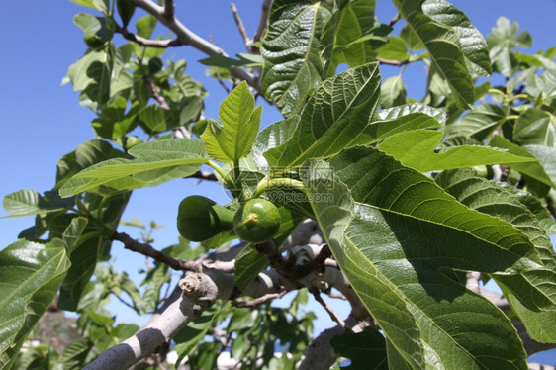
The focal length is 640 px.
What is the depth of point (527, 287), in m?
0.387
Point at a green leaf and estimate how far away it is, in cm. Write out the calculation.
Location: (433, 215)
Endpoints: (334, 157), (528, 268)
Size in the image = √((528 − 334)² + (268 − 157)²) = 224 px
Real size ≈ 12.1 cm
Depth = focal length × real size ÷ size in the image = 640 × 12.1 ÷ 224 = 34.6 cm
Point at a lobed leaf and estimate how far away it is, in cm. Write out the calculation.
Location: (445, 159)
Endpoints: (378, 145), (534, 161)
Size in the image = √((534 − 378)² + (161 − 145)²) = 157 px
Real size ≈ 9.2 cm
Depth = focal length × real size ÷ size in the image = 640 × 9.2 ÷ 157 = 37.5 cm
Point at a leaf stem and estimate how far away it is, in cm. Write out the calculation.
Location: (277, 183)
Endpoints: (255, 189), (302, 183)
Size in the image = √((302 − 255)² + (189 − 183)²) = 47 px
Real size ≈ 2.8 cm
Depth = focal length × real size ÷ size in the image = 640 × 2.8 ÷ 47 = 38.1 cm
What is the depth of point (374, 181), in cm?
35.2
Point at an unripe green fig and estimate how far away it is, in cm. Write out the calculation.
Location: (202, 218)
Endpoints: (177, 218), (232, 220)
Size in the image = √((232 − 177)² + (220 − 218)²) = 55 px
Real size ≈ 3.3 cm
Depth = focal length × real size ÷ size in the image = 640 × 3.3 ÷ 55 = 38.4 cm
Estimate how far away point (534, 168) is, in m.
0.537
